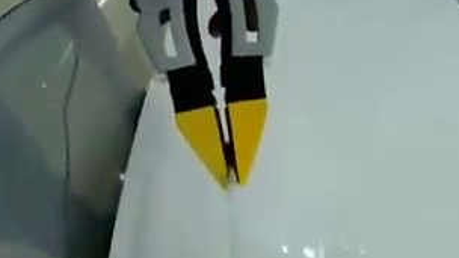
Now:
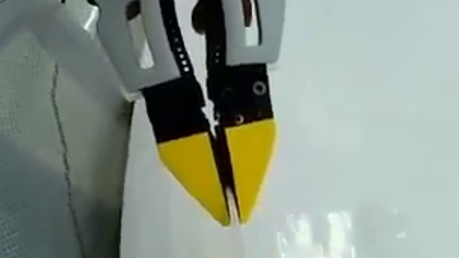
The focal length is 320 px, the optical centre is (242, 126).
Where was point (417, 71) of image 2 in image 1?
[400, 128]
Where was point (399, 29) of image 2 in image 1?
[390, 85]
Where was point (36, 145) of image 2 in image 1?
[45, 136]
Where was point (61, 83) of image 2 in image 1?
[76, 82]
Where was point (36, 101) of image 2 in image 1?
[52, 94]
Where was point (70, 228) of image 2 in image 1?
[63, 218]
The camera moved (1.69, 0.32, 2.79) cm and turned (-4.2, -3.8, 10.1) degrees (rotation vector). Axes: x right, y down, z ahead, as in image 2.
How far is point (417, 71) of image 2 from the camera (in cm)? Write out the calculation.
Same point in image 1: (400, 128)
Lens distortion: too large to triangulate
Estimated depth ≈ 37.5 cm
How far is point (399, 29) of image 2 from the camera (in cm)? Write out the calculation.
Same point in image 1: (390, 85)
Lens distortion: too large to triangulate
Estimated depth ≈ 43.8 cm
